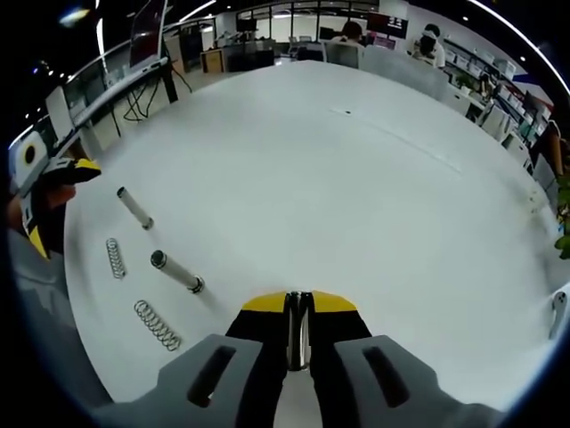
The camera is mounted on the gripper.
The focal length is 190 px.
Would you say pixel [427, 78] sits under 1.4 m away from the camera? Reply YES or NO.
YES
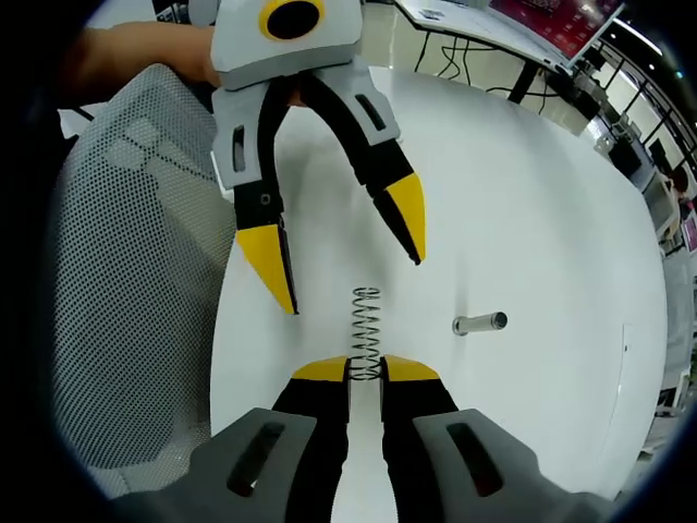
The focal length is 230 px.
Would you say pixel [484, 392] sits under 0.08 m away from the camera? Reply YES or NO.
NO
